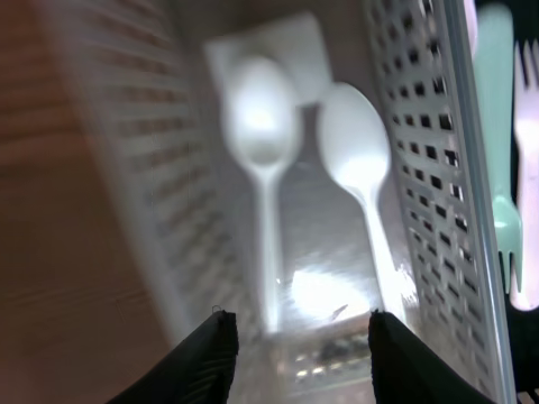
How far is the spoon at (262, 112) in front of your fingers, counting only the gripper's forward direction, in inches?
5.4 in.
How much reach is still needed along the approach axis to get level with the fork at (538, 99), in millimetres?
136 mm.
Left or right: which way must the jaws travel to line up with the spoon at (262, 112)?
Left.
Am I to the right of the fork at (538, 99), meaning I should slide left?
No.
